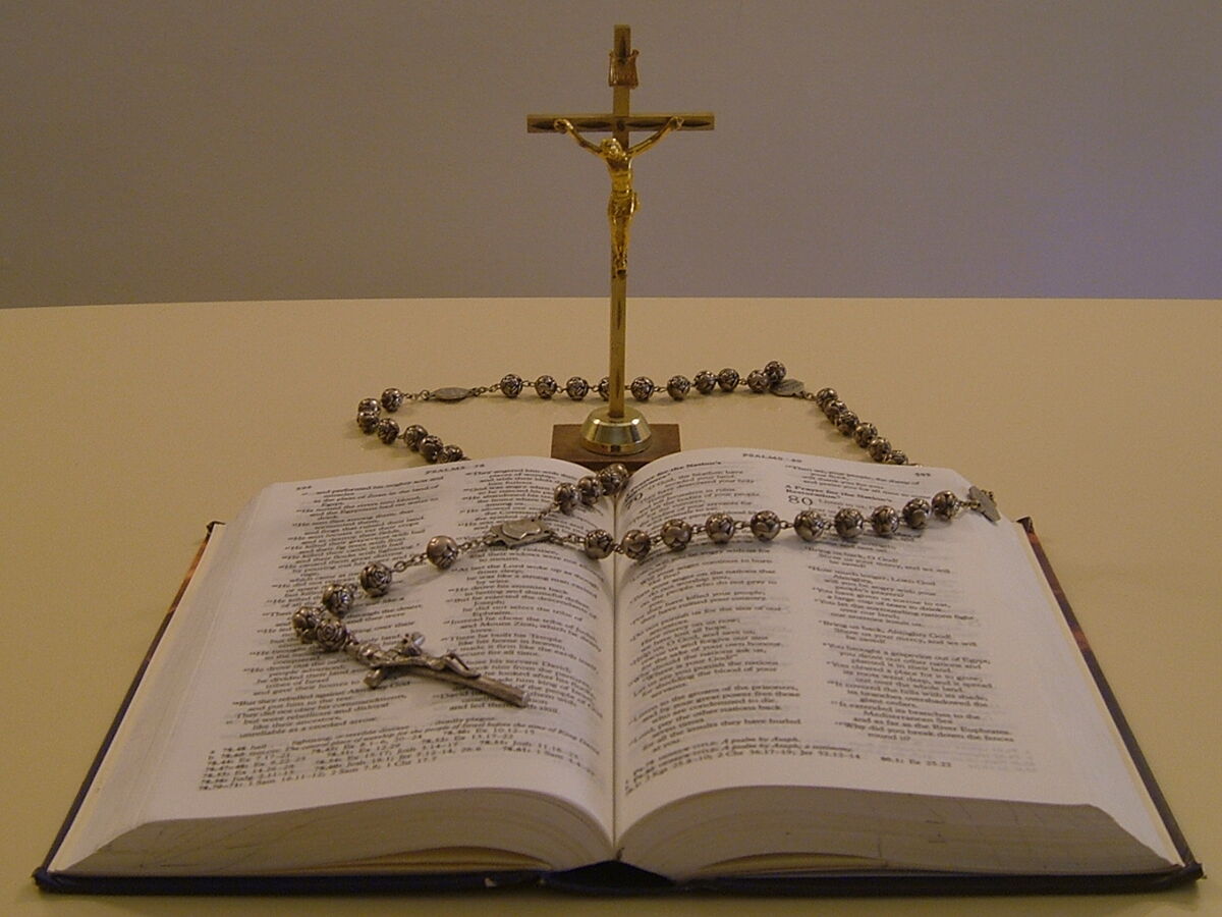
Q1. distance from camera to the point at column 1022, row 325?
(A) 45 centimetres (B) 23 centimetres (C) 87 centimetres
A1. C

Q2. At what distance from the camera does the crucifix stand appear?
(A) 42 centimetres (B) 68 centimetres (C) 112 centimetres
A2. B

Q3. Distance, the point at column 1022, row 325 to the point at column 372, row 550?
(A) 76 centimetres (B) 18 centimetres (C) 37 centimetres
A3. C

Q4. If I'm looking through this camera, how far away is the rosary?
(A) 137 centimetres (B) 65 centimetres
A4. B

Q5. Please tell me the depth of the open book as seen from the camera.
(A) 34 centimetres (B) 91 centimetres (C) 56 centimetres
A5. C

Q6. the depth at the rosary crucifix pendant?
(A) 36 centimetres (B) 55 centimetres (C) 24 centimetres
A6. B

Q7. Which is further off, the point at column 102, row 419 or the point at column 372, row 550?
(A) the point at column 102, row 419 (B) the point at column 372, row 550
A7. A

